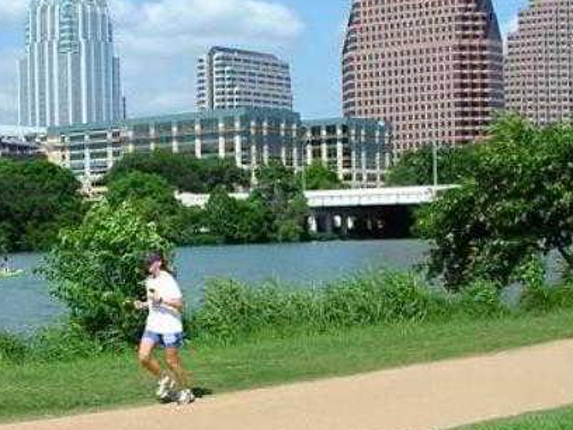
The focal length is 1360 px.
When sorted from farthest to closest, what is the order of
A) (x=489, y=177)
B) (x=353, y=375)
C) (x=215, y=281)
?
(x=489, y=177) → (x=215, y=281) → (x=353, y=375)

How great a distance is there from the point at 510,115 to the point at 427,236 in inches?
132

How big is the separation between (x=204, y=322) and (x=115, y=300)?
2.19 metres

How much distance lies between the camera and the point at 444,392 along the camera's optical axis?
13383 mm

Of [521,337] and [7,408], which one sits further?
[521,337]

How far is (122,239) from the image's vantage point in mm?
20753

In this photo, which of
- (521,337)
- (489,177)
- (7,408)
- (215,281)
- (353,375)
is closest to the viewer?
(7,408)

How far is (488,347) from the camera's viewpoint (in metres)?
17.7

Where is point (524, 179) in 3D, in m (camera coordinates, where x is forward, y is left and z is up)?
(29.33, -5.10, 0.77)

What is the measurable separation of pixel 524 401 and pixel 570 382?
153cm

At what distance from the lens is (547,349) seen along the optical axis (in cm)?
1754

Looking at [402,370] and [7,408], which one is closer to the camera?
[7,408]

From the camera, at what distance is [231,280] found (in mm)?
23786

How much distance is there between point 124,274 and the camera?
68.5ft

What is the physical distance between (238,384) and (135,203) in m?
9.72

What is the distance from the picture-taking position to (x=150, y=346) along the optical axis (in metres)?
13.2

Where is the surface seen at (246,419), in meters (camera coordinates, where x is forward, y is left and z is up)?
(11.71, 0.34, -1.76)

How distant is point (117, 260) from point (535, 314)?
792 cm

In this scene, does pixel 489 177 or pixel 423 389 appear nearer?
pixel 423 389

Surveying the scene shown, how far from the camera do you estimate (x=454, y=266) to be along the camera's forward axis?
101 ft

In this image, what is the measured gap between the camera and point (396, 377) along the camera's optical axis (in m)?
14.7

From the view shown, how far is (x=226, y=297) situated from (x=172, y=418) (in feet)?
36.2

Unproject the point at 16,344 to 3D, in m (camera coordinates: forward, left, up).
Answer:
(20.08, 4.00, -1.92)
